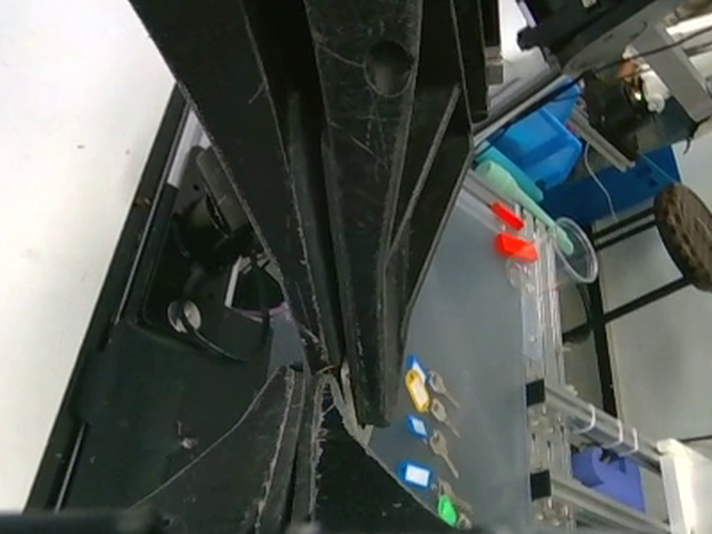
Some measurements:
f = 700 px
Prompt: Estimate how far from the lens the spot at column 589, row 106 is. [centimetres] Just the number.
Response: 141.3

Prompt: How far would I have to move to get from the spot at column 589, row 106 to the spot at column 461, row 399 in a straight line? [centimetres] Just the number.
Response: 85.3

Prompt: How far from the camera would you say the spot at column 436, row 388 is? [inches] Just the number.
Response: 29.9

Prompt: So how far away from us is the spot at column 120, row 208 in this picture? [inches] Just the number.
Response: 23.2

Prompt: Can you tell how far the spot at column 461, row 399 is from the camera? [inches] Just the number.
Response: 30.8

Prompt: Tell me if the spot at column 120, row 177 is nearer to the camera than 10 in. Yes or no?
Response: No

